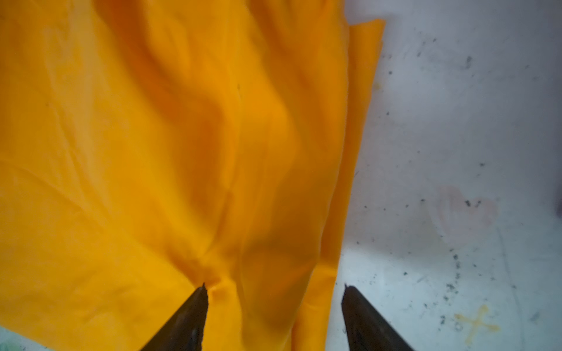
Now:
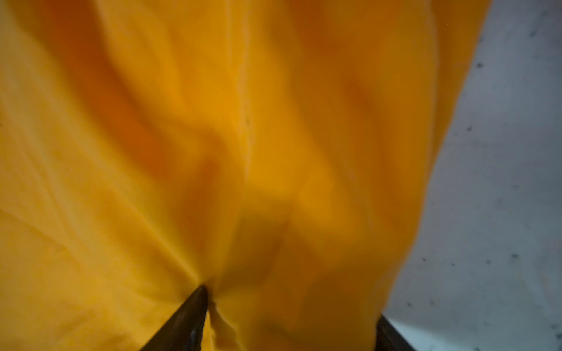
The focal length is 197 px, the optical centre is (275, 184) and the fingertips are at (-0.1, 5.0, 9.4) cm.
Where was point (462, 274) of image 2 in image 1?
[390, 215]
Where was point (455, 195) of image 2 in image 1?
[383, 159]
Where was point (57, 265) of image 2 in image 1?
[73, 223]
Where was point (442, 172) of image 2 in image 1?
[373, 143]
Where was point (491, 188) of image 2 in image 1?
[405, 154]
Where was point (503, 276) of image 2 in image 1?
[416, 215]
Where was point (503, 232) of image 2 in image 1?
[414, 184]
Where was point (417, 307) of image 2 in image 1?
[363, 244]
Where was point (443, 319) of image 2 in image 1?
[381, 251]
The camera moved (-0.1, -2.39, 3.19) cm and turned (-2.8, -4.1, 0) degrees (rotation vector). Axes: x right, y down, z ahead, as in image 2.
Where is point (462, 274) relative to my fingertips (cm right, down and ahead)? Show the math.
Match in image 1: (390, 215)
Lens distortion: small
Without the rotation = (390, 215) rotated by (2.8, 4.1, 0) degrees = (409, 206)
Shift in y = 206 - 274 = -68 px
Pixels from centre = 206 - 184 = 22 px
Depth = (focal length * move down - pixels from centre * move ahead) / shift = (197 * (-2.39) - 22 * 3.19) / (-68) = (-470.83 - 70.18) / (-68) = -541.01 / (-68) = 8.0 cm
Right of the camera ~ 7.6 cm
Down from the camera ~ 3.4 cm
From the fingertips = (right, down, depth) - fingertips = (7.6, 3.4, 8.0) - (-0.1, 5.0, 9.4) = (7.7, -1.6, -1.4) cm
Between the fingers? no
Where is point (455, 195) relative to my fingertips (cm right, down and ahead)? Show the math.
Match in image 1: (383, 159)
Lens distortion: small
Without the rotation = (383, 159) rotated by (2.8, 4.1, 0) degrees = (403, 148)
Shift in x = 403 - 455 = -52 px
Pixels from centre = 403 - 275 = 128 px
Depth = (focal length * move right - pixels from centre * move ahead) / shift = (197 * (-0.1) - 128 * 3.19) / (-52) = (-19.7 - 408.32) / (-52) = -428.02 / (-52) = 8.2 cm
Right of the camera = (x - centre x) * depth / focal length = (455 - 275) * 8.2 / 197 = 7.5 cm
Down from the camera = (y - centre y) * depth / focal length = (195 - 184) * 8.2 / 197 = 0.5 cm
From the fingertips = (right, down, depth) - fingertips = (7.5, 0.5, 8.2) - (-0.1, 5.0, 9.4) = (7.6, -4.5, -1.2) cm
Between the fingers? no
